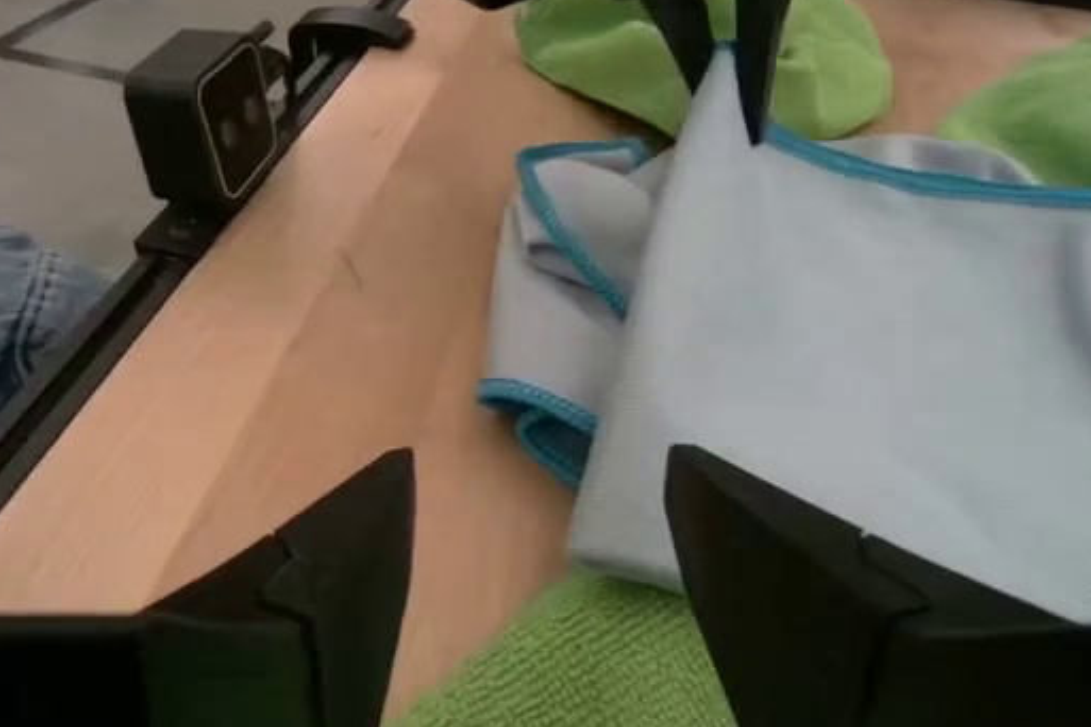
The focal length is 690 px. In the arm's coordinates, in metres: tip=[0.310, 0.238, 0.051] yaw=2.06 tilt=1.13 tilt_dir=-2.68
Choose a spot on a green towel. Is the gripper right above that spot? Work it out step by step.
Green towel: at (609, 662)
Going straight down, the gripper lands at: (508, 615)
Error right in the picture: about 0.019 m
Error up in the picture: about -0.013 m
Picture right, in the arm's axes = (cos(yaw), sin(yaw)) = (cos(2.06), sin(2.06)) = (-0.470, 0.883)
Picture up, in the arm's axes = (-sin(yaw), cos(yaw)) = (-0.883, -0.470)
Move = error right * picture right + error up * picture up = 0.019 * (-0.470, 0.883) + (-0.013) * (-0.883, -0.470) = (0.003, 0.023) m
New position = tip + move = (0.310, 0.238) + (0.003, 0.023) = (0.313, 0.261) m
Distance to move = sqrt(0.003^2 + 0.023^2) = 0.023 m
Lined up (within 0.02 m)? 0.023 >= 0.02, so no
